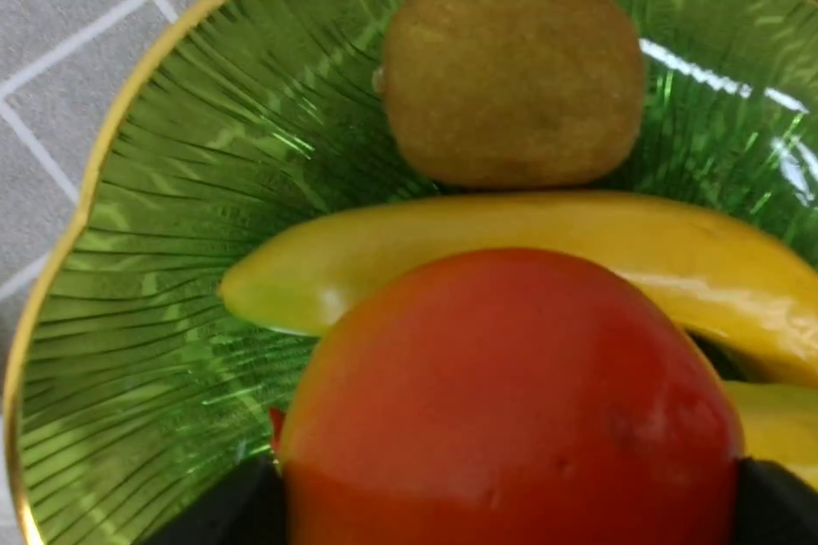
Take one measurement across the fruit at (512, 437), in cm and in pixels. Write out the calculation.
Physical size ≈ 6.5 cm
Edge pixels: (283, 437), (741, 437)
Apparent size = 741 − 283 = 458 px
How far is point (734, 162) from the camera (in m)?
0.232
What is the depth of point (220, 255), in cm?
20.0
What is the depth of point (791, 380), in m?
0.208
